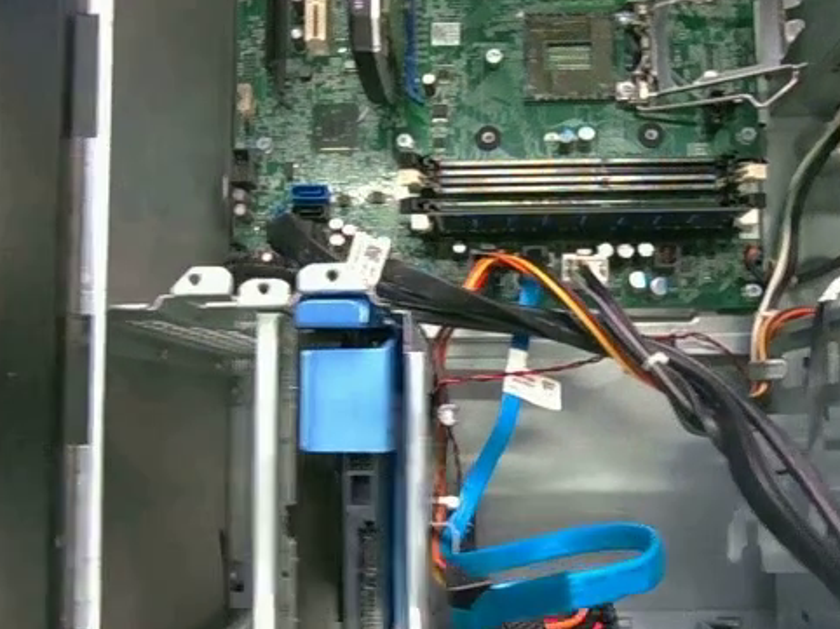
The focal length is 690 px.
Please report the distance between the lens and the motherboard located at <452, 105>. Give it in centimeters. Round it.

Around 32 cm.

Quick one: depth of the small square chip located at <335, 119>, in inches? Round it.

Around 13 in.

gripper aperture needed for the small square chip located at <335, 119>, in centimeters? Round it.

Around 2 cm.

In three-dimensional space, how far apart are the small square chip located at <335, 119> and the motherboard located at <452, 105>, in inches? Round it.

Around 2 in.

